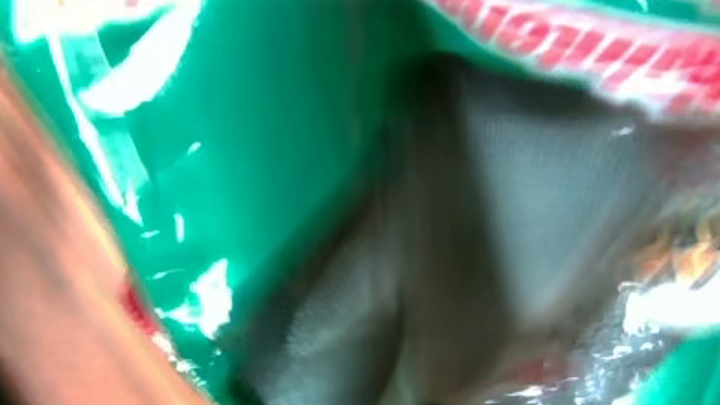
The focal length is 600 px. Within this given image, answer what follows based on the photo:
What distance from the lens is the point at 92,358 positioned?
0.682 feet

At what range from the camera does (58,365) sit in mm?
222

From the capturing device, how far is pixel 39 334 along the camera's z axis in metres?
0.221

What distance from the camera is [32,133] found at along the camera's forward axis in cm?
18.4

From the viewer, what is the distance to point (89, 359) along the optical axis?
21.0 centimetres

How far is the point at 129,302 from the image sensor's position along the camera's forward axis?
187 millimetres

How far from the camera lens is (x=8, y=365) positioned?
24.2 cm

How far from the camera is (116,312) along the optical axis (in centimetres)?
19.2

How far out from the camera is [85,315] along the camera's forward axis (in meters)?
0.202
